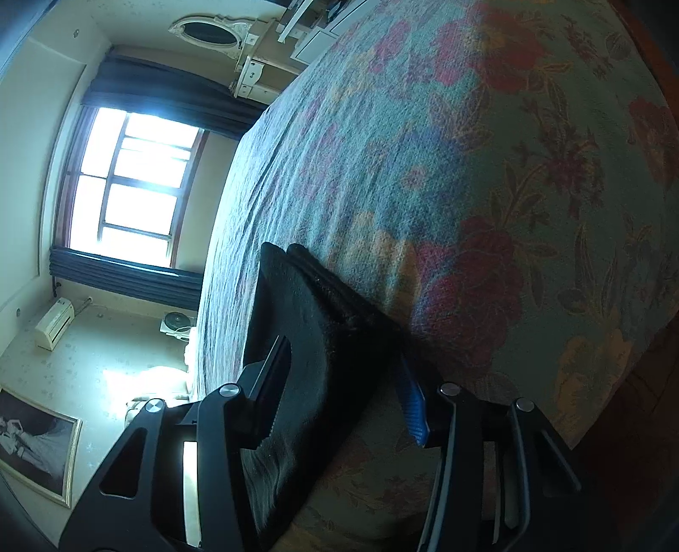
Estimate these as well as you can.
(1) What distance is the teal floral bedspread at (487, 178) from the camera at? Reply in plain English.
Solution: Looks like 9.8 cm.
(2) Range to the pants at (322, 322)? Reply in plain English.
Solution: 15.2 cm or so.
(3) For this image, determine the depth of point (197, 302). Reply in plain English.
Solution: Close to 304.5 cm.
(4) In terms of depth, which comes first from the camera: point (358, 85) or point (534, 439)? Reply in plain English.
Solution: Going with point (534, 439).
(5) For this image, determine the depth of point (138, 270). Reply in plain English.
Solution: Looks like 254.9 cm.
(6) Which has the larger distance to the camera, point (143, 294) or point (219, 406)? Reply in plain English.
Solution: Point (143, 294), by depth.
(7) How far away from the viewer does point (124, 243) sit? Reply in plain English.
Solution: Its depth is about 256.7 cm.
